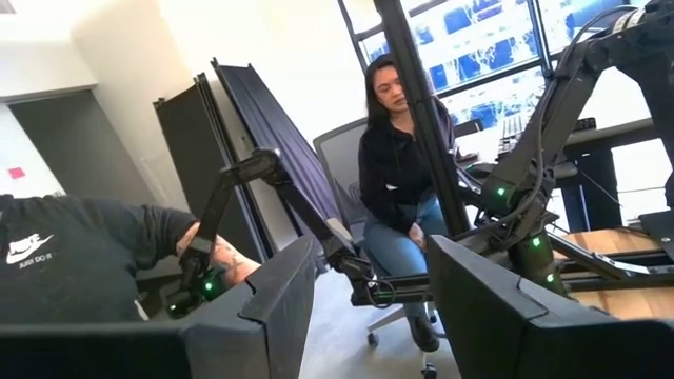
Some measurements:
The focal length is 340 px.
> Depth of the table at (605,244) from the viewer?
0.66 metres
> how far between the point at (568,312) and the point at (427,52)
3.61 metres
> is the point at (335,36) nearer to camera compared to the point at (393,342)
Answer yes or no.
No
